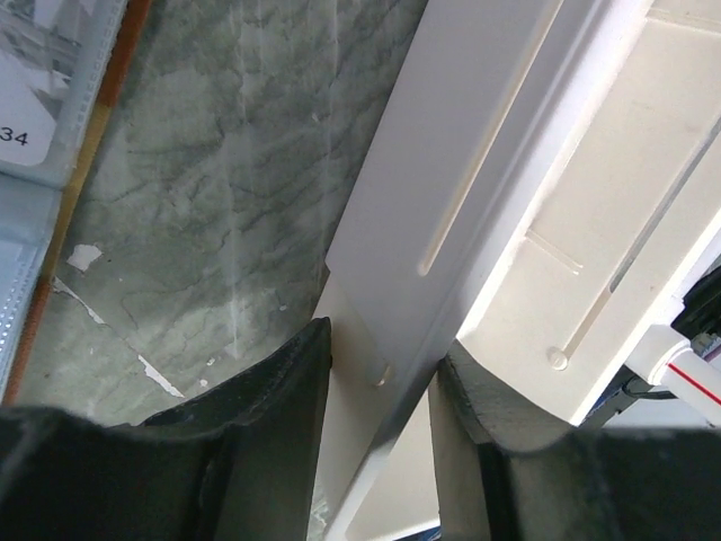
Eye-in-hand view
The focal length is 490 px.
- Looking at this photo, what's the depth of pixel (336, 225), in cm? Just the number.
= 15.6
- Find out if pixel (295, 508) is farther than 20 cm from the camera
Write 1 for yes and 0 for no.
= 0
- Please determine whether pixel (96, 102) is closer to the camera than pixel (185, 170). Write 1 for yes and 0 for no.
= 1
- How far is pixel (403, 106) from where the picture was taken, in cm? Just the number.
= 12.9
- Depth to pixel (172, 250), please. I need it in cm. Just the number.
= 13.4
